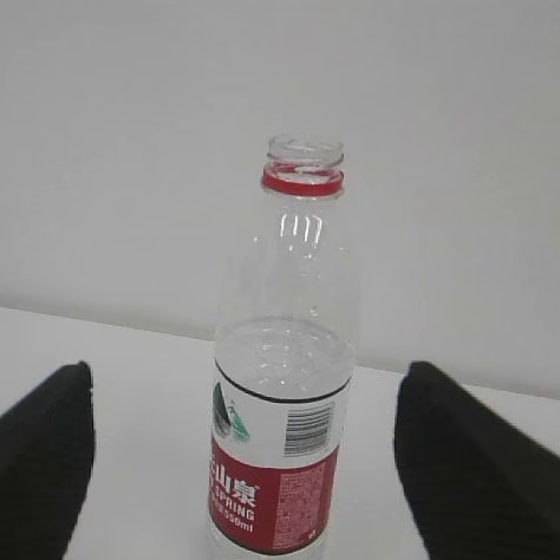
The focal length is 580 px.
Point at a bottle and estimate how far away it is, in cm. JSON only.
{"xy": [287, 310], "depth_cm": 22.9}
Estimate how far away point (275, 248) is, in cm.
22.4
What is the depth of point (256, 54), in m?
0.400
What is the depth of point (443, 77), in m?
0.383
